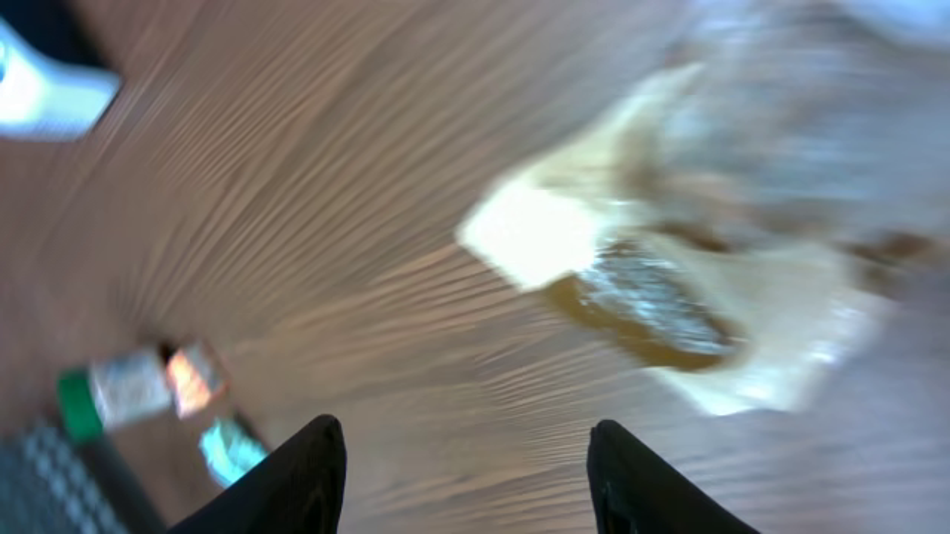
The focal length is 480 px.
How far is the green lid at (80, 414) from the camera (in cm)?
47.3
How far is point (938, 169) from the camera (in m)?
0.178
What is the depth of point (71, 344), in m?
0.636
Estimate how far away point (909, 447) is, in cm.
21.5
